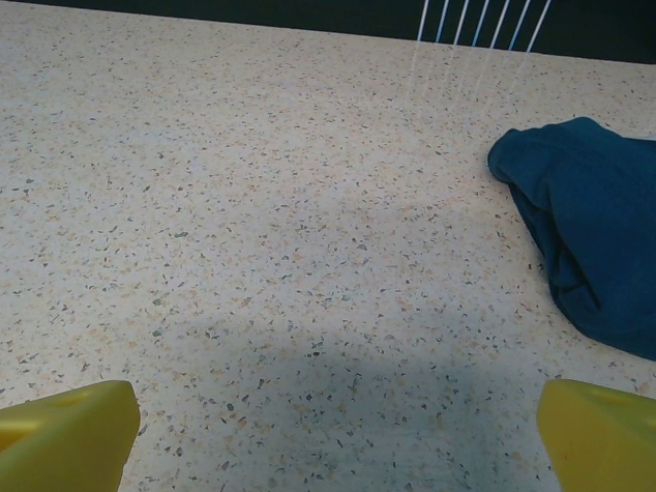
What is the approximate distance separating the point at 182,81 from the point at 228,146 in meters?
0.099

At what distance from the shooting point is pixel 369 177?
10.45 inches

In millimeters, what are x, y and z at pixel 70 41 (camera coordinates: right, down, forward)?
(-232, -183, 364)

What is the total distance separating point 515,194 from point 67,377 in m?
0.258

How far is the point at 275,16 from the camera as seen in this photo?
0.400 metres

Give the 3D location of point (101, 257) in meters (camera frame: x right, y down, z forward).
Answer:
(-0.119, 0.006, 0.213)

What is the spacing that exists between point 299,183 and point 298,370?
0.123m

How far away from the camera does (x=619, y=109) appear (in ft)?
1.118

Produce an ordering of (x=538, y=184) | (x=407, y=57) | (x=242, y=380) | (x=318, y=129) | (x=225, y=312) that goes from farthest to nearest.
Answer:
(x=407, y=57), (x=318, y=129), (x=538, y=184), (x=225, y=312), (x=242, y=380)

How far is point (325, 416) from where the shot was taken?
0.546 ft

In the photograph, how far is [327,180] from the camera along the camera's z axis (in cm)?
26.2

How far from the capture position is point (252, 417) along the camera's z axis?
0.165 m

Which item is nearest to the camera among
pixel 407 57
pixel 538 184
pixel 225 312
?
pixel 225 312

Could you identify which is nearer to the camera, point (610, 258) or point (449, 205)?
point (610, 258)

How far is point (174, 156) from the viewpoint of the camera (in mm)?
269

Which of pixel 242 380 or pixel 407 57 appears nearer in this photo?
pixel 242 380

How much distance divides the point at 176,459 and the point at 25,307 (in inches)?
4.27

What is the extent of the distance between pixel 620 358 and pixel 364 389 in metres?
0.125

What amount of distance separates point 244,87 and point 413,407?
274 mm

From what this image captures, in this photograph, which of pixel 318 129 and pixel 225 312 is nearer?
pixel 225 312

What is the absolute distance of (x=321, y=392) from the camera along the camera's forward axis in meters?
0.173

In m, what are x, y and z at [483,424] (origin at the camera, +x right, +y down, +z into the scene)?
(0.065, 0.075, 0.167)

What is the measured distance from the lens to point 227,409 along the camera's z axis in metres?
0.166
